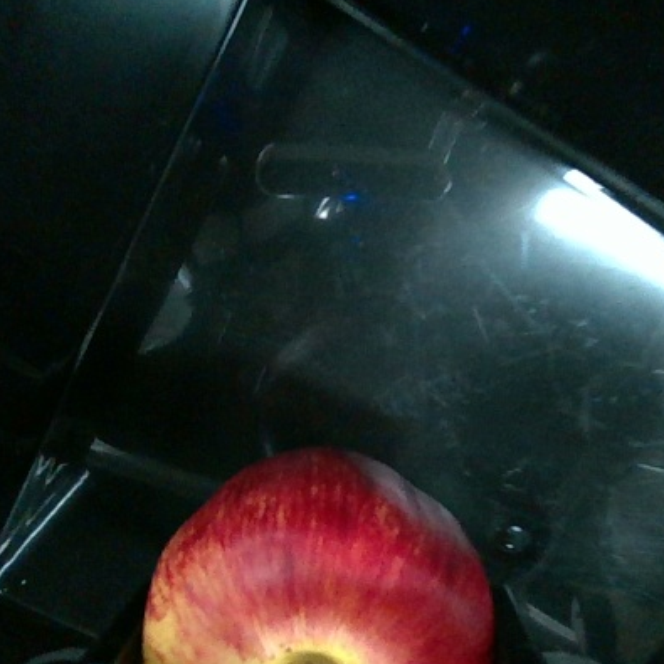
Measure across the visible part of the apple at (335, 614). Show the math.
Actual size ≈ 6.9 cm
Endpoints: (145, 614), (493, 614)
Size in the image = 493 - 145 = 348 px
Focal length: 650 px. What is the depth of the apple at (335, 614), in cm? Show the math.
Distance from the camera = focal length · actual size / size in the image = 650 · 6.9 / 348 = 12.9 cm
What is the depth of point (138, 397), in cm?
19.9
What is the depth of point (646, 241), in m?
0.185
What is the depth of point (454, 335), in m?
0.194
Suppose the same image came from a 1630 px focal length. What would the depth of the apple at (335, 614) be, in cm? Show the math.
Distance from the camera = focal length · actual size / size in the image = 1630 · 6.9 / 348 = 32.3 cm
